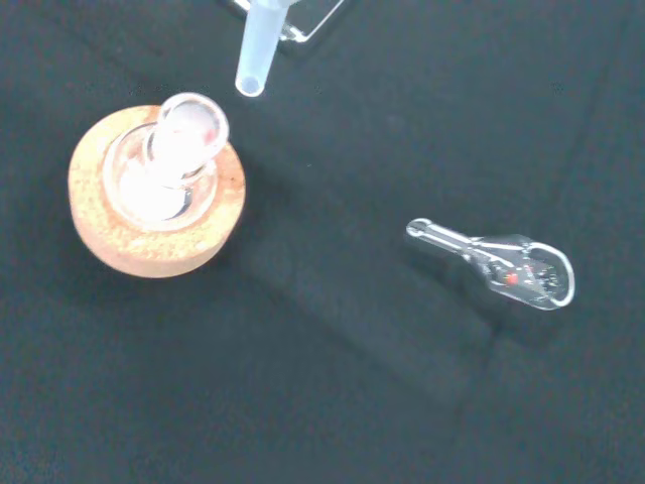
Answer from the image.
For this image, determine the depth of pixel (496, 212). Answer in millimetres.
385mm.
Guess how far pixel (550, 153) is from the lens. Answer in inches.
16.4in.
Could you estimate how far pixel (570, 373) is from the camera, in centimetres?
36.6cm.
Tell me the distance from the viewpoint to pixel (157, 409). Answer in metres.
0.283m.
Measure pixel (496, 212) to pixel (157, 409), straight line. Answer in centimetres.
23.0cm.
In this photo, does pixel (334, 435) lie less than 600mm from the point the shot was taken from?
Yes.
